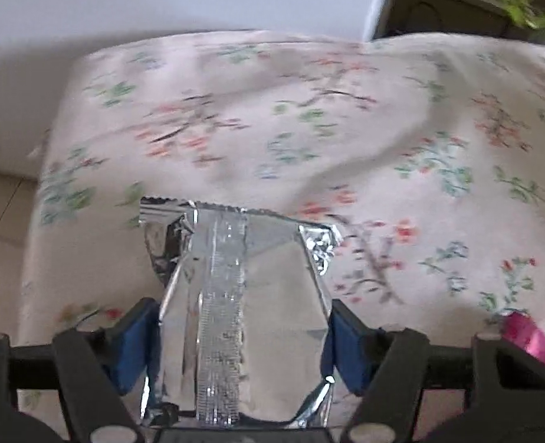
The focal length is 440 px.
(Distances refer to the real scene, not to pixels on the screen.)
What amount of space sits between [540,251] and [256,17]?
8.90 inches

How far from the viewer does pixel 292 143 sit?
226mm

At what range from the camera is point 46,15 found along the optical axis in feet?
0.91

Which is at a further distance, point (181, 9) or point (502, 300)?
point (181, 9)

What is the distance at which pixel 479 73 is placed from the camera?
0.29m

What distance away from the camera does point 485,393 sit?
2.76 inches

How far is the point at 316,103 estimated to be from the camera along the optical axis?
0.24 metres

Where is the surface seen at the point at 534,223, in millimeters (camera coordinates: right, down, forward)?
(146, 2, 215)

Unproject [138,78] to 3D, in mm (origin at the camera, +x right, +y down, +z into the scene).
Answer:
(-78, -83, 240)

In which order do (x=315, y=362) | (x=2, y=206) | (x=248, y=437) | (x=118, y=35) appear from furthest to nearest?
(x=2, y=206) → (x=118, y=35) → (x=315, y=362) → (x=248, y=437)

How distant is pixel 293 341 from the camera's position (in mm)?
126

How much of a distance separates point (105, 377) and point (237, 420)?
50 millimetres

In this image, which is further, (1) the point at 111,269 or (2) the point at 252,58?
(2) the point at 252,58

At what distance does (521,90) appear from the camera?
0.942 ft

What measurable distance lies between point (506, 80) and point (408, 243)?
19.0 centimetres

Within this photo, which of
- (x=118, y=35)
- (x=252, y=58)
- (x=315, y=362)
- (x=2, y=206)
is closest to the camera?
(x=315, y=362)

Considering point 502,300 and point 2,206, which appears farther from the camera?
point 2,206

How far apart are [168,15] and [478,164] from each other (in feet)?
0.73

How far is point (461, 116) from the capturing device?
25.6cm

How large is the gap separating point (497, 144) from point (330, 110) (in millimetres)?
110

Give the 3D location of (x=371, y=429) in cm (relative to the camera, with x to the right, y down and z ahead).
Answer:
(1.6, 3.3, 6.4)

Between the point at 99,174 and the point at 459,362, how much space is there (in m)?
0.17

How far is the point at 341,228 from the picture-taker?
0.646 ft
